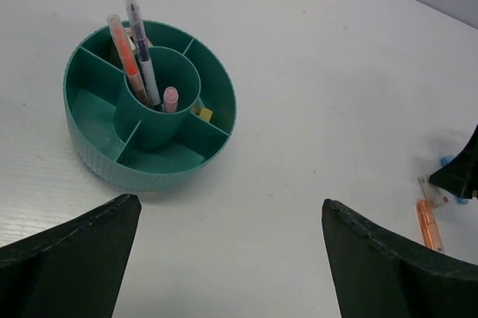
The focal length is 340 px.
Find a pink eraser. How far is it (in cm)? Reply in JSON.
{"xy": [169, 96], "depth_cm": 26.0}
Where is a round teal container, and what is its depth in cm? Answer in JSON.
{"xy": [141, 148], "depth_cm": 32.9}
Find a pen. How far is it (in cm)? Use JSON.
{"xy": [133, 11], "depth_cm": 23.2}
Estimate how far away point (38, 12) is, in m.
0.365
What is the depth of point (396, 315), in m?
0.077
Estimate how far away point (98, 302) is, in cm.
11.2
